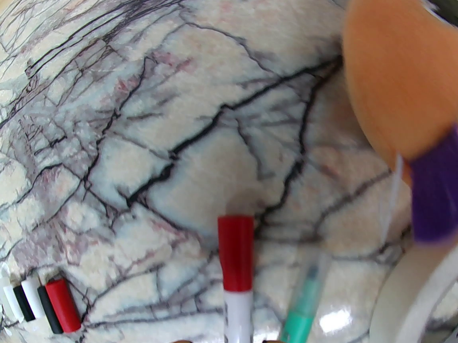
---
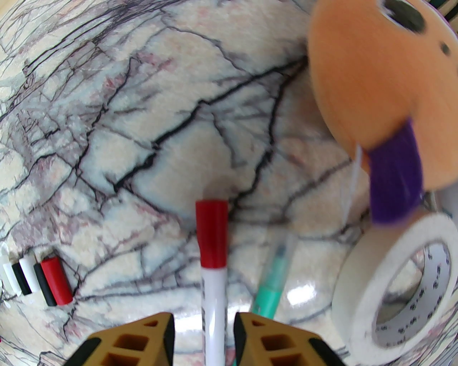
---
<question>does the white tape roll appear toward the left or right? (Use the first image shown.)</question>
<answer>right</answer>
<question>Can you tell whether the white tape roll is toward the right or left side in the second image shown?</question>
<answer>right</answer>
